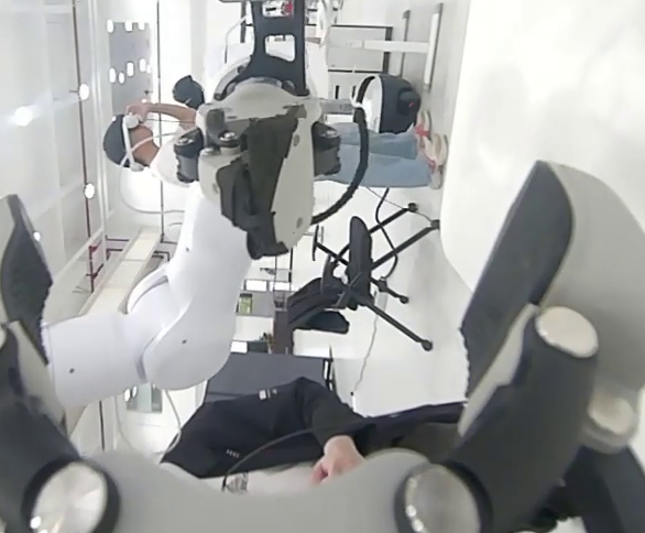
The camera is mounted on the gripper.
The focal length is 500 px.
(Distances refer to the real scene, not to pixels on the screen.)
The vector from pixel (162, 63) to pixel (411, 122) has a length of 16.5 feet.
Between pixel (294, 215) and pixel (162, 63), the more distant from the lens is pixel (162, 63).
The camera depth at pixel (411, 122) is 8.9 feet.
The camera is separated from pixel (641, 211) by 0.9 feet.
Depth comparison of pixel (585, 307) and pixel (53, 31): the farther is pixel (53, 31).
From the lens, pixel (53, 76) is about 18.4 feet away.
distance from pixel (53, 76) to pixel (585, 307) is roughly 22.9 feet
Taking depth into account, pixel (641, 211) and pixel (294, 215) are 0.6 feet apart.
